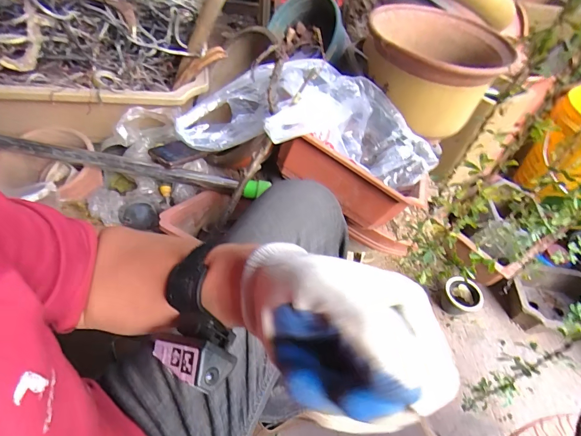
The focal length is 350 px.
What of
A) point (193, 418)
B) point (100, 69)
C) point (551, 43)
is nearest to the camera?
point (193, 418)

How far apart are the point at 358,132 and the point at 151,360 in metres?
0.484

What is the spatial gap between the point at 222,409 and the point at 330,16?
0.745m

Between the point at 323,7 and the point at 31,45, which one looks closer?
the point at 31,45

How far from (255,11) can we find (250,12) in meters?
0.030

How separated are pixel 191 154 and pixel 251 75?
18.0cm

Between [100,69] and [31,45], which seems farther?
[100,69]

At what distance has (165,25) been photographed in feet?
2.214

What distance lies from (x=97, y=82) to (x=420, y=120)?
59.8 cm

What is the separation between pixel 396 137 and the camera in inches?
23.92

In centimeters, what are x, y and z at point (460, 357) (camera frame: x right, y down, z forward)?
(38.9, 31.9, 78.9)

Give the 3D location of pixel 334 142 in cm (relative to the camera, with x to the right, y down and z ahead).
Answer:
(7.5, -13.0, 59.2)

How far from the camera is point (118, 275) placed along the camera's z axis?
286 millimetres

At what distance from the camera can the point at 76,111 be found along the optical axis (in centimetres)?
62.8

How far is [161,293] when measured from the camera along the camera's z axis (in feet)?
0.894

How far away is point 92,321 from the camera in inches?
12.87

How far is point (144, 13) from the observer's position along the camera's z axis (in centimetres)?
64.1

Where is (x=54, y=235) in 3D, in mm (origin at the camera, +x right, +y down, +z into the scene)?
(-188, 14, 275)

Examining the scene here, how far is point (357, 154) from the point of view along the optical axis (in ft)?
2.066

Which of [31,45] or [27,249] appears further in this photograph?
[31,45]

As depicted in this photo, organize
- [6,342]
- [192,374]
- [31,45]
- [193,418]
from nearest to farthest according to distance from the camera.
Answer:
[6,342]
[192,374]
[193,418]
[31,45]

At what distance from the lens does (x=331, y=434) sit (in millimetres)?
671

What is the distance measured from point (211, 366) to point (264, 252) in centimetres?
9.3
